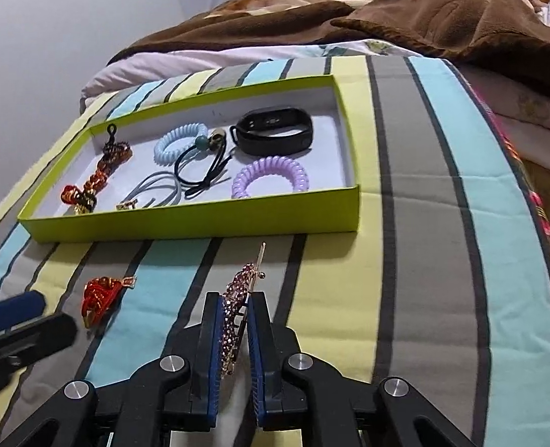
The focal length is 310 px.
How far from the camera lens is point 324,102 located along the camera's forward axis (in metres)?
0.26

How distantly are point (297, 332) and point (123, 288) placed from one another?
112 millimetres

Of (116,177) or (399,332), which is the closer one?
(399,332)

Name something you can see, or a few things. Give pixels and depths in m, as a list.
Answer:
- beaded hair clip (234, 315): 0.130 m

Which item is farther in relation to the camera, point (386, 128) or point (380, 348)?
point (386, 128)

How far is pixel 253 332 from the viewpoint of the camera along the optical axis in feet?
0.31

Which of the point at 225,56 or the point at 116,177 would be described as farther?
the point at 225,56

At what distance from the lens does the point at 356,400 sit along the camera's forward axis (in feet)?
0.23

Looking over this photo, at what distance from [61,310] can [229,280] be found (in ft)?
0.41

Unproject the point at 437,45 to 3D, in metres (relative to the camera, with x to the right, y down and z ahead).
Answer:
(0.304, -0.313, 0.435)

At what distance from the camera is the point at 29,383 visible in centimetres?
13.3

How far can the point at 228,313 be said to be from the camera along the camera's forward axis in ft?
0.43

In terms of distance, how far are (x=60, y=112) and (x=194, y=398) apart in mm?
1512

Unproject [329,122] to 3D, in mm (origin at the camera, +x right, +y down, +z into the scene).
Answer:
(49, -86, 254)

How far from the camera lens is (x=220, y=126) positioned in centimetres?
28.5

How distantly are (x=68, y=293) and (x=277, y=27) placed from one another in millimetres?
721

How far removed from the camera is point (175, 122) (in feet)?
0.96

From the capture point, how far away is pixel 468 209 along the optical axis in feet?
0.54
